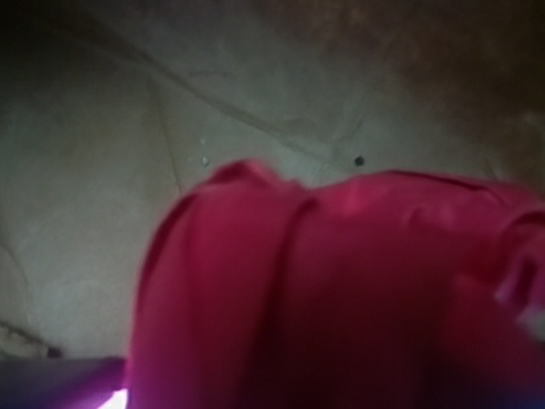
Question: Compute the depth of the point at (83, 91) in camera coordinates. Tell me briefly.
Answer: Somewhere near 84 millimetres.

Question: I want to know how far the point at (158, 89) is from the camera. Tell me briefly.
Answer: About 87 millimetres from the camera.

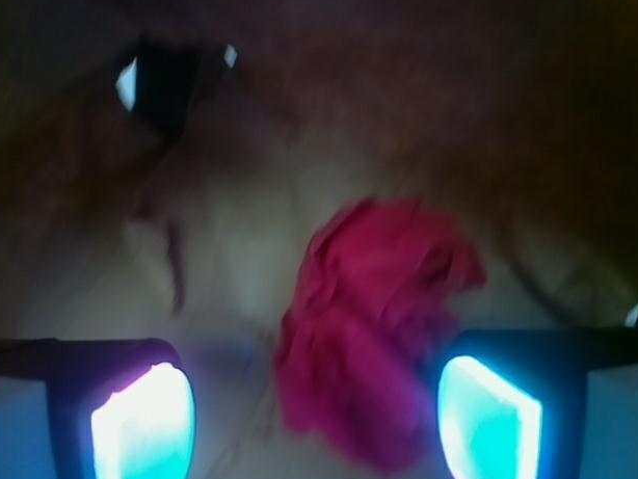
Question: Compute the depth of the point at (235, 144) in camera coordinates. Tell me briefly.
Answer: Somewhere near 111 millimetres.

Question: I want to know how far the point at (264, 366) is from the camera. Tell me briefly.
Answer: About 104 millimetres from the camera.

